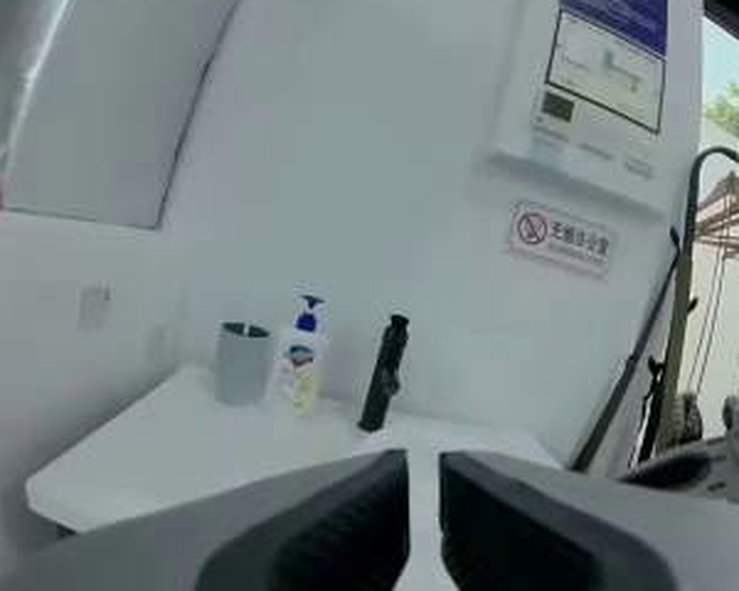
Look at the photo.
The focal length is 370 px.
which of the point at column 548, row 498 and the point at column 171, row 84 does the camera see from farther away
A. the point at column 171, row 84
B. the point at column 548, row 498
A.
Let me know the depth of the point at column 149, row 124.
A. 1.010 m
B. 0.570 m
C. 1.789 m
B.
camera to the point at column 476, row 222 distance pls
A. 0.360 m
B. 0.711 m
B.
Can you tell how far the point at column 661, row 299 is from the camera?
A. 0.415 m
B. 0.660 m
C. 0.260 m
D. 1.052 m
B.
